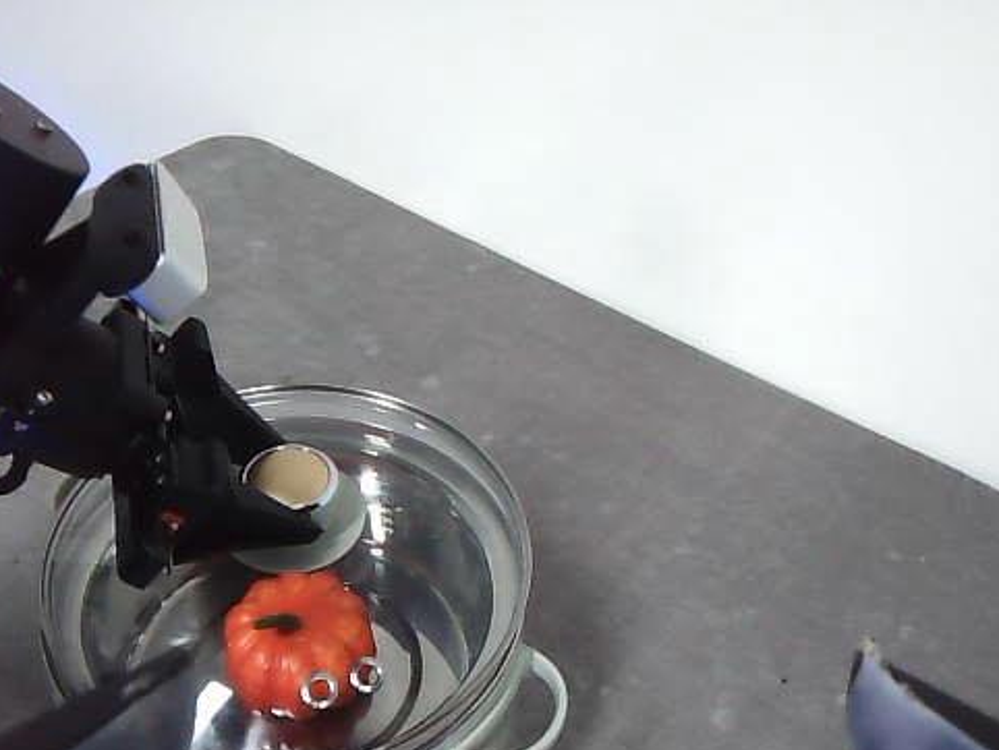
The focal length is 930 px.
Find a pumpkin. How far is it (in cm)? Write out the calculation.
Position in the image: (297, 641)
Opposite edges: (292, 575), (307, 730)
Span in the image = sqrt((307 - 292)^2 + (730 - 575)^2) = 156 px
True span ≈ 8.4 cm
Distance from the camera = focal length * true span / span in the image = 930 * 8.4 / 156 = 50.1 cm
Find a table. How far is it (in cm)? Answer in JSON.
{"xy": [718, 624], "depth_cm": 65.5}
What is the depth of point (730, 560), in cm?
69.7
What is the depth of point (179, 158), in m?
0.999
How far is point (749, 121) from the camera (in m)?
0.716
